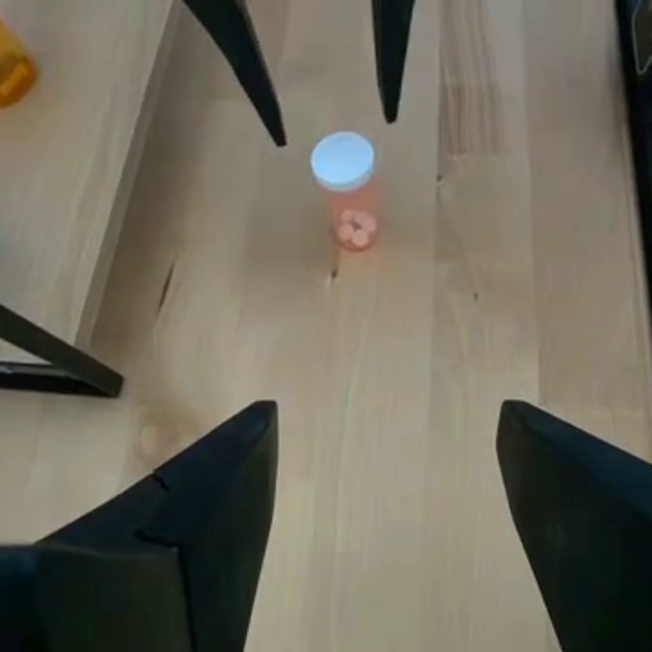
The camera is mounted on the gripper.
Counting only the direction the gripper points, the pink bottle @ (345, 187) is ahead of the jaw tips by 15 centimeters.
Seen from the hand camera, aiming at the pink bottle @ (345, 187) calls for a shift up.
